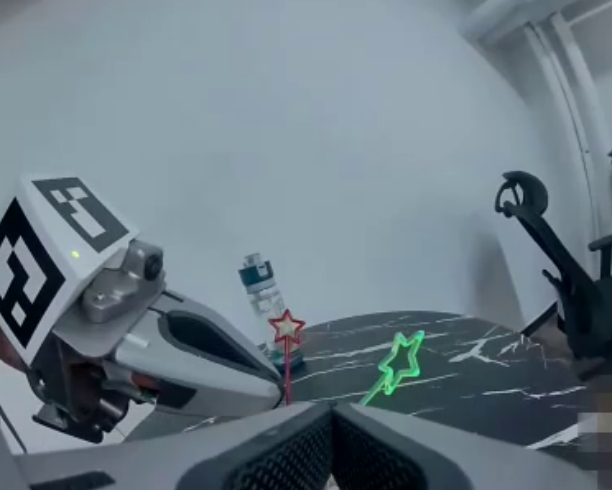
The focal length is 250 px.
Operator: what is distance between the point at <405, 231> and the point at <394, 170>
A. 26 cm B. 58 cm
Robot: A
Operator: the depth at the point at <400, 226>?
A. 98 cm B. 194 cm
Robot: A
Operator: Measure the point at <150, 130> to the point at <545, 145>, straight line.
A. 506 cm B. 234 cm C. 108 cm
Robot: B
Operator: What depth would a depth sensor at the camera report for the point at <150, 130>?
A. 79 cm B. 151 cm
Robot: A
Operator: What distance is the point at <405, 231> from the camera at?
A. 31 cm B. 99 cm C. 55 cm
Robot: B
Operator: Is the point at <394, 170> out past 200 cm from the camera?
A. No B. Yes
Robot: A
